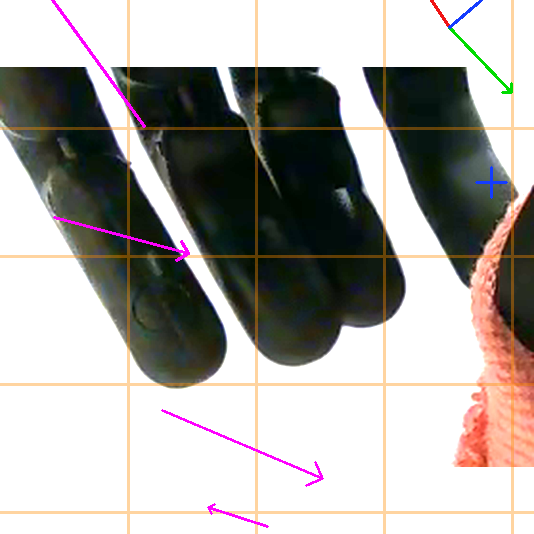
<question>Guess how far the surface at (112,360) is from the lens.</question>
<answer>0.849 m</answer>
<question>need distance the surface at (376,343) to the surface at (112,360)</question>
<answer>0.461 m</answer>
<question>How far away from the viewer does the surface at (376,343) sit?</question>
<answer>1.162 m</answer>
